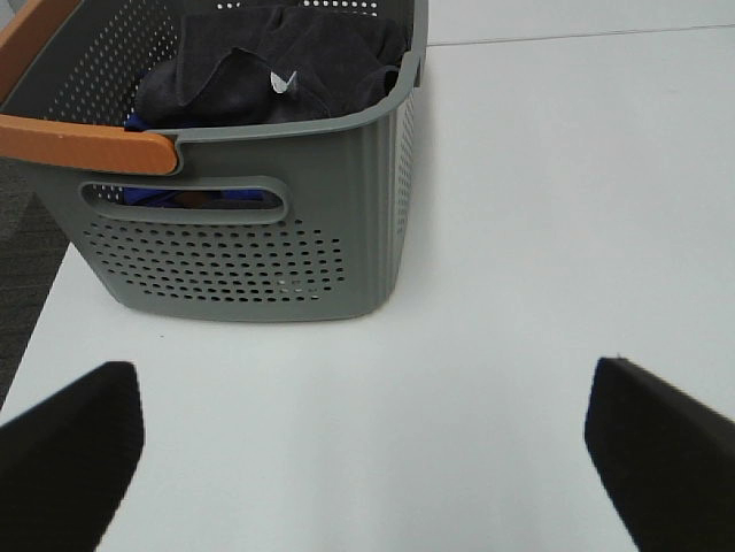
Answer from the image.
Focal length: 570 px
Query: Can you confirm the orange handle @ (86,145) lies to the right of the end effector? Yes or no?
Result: No
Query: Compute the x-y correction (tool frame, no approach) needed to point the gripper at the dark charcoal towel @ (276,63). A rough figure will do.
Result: Left 3in, up 2in
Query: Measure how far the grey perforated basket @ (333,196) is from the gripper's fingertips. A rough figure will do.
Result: 8in
